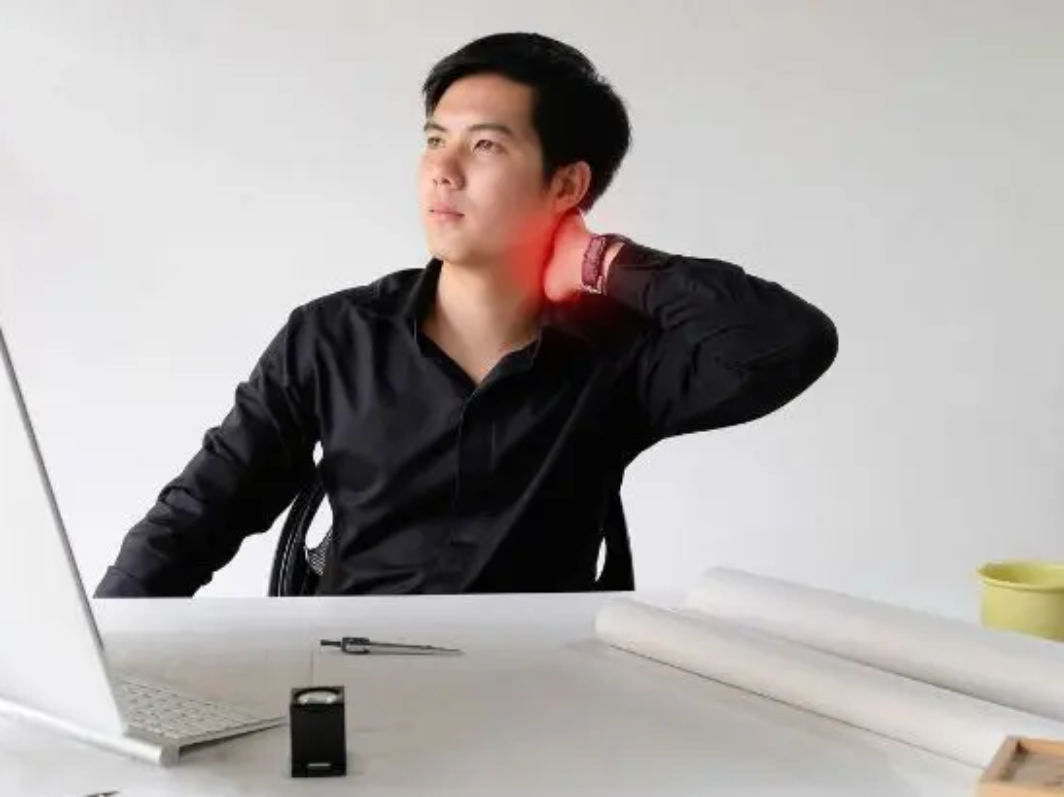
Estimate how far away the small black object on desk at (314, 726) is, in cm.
80.5
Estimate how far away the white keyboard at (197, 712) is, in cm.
90.7
